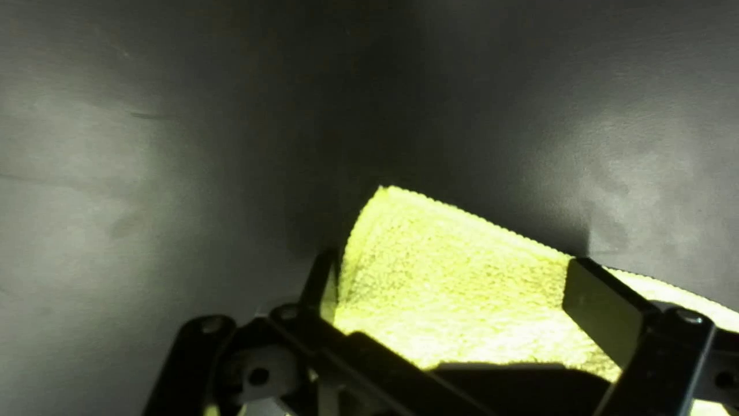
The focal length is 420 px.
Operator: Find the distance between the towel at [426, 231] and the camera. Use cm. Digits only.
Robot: 15
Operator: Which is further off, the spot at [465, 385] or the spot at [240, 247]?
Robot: spot at [240, 247]
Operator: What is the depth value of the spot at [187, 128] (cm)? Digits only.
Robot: 15
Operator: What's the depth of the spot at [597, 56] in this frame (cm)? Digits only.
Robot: 14
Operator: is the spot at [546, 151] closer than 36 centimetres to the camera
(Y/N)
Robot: Y
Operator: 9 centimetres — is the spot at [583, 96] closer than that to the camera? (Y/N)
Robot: N
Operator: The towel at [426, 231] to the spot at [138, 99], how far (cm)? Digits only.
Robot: 11
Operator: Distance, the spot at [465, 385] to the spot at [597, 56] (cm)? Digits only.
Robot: 12
